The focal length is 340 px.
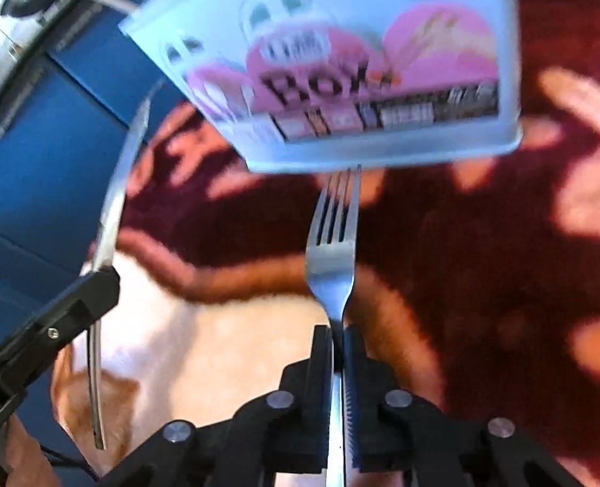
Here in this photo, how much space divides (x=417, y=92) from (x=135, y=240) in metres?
0.241

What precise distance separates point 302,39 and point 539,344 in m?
0.159

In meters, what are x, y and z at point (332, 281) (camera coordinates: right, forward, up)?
(0.013, 0.127, -0.014)

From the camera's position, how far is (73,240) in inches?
25.23

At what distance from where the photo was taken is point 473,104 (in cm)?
13.3

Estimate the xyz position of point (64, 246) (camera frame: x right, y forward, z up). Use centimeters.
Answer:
(-54.9, 63.5, -0.4)

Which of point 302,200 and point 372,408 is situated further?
point 302,200

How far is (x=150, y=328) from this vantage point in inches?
8.24

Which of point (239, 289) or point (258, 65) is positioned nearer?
point (258, 65)

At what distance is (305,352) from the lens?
0.151 m

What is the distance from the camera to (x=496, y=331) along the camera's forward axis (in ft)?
0.380

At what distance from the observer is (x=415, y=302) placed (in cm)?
13.8

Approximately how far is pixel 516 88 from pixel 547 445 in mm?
159

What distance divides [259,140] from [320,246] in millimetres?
98

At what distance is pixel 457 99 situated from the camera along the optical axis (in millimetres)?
133

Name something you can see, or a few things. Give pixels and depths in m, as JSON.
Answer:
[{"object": "box", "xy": [442, 9], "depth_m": 0.094}, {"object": "fork", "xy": [334, 254], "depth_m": 0.133}]

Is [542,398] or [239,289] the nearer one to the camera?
[542,398]

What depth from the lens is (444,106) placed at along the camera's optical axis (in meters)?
0.139
